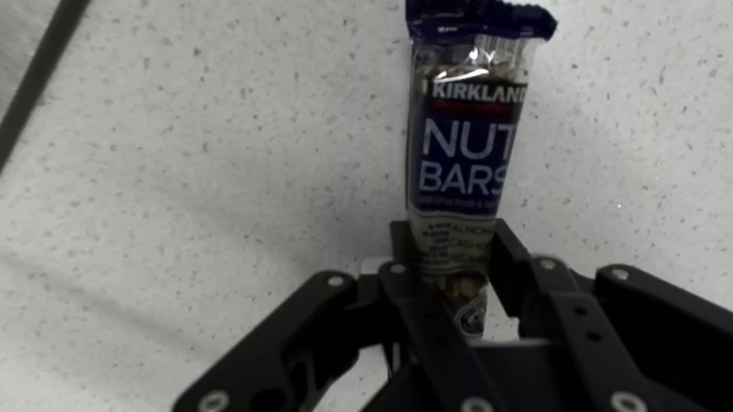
Do you have the gripped bar in sight? (Y/N)
Y

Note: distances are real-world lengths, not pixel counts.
Distance from the point at [199, 354] to the point at [313, 290]? Use a full sentence.
The estimated distance from the point at [199, 354] to the point at [313, 290] is 138 millimeters.

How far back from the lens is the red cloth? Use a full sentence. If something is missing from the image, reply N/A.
N/A

